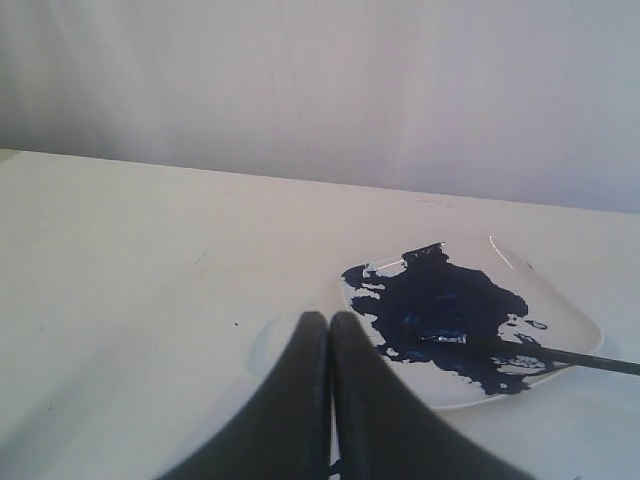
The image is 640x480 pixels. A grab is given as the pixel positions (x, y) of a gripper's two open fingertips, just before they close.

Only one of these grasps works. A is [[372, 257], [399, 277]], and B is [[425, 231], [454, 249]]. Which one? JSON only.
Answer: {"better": "A", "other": "off_balance"}

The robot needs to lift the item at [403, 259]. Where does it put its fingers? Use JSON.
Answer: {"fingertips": [[365, 261], [399, 274]]}

